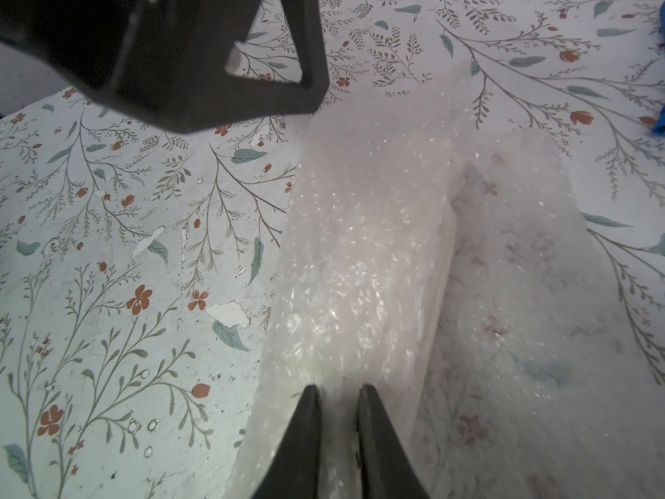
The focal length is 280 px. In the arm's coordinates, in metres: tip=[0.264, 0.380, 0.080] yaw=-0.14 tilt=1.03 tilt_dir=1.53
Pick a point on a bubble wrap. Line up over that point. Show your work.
Bubble wrap: pixel (506, 281)
Going straight down, the gripper lands at: (360, 413)
Error right in the picture: about 0.090 m
Error up in the picture: about 0.064 m
Picture right, in the arm's axes = (cos(yaw), sin(yaw)) = (cos(-0.14), sin(-0.14)) = (0.990, -0.140)
Picture up, in the arm's axes = (-sin(yaw), cos(yaw)) = (0.140, 0.990)
Move = error right * picture right + error up * picture up = 0.090 * (0.990, -0.140) + 0.064 * (0.140, 0.990) = (0.098, 0.051) m
Target = tip + move = (0.264, 0.380) + (0.098, 0.051) = (0.362, 0.431) m
Distance to move = sqrt(0.098^2 + 0.051^2) = 0.110 m
Lined up before moving (within 0.02 m)? 0.110 >= 0.02, so no
